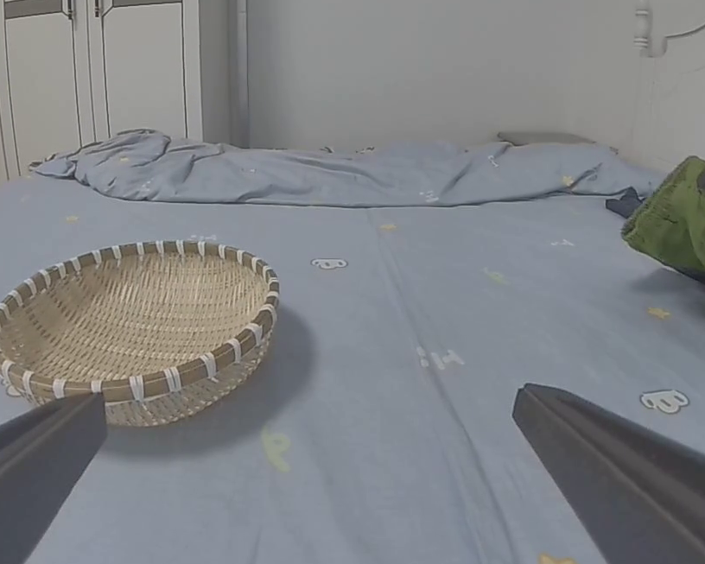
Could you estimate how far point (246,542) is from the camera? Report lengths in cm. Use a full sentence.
The distance from the camera to point (246,542) is 27.7 cm.
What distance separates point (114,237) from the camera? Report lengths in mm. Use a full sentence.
From where the picture was taken, point (114,237) is about 692 mm away.
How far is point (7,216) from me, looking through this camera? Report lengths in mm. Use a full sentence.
Point (7,216) has a depth from the camera of 749 mm.
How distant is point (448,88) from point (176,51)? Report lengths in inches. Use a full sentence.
The distance from point (176,51) to point (448,88) is 45.5 in.
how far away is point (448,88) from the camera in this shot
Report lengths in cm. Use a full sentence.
In camera coordinates, point (448,88) has a depth of 180.1 cm.
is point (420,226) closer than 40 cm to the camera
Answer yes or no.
No.
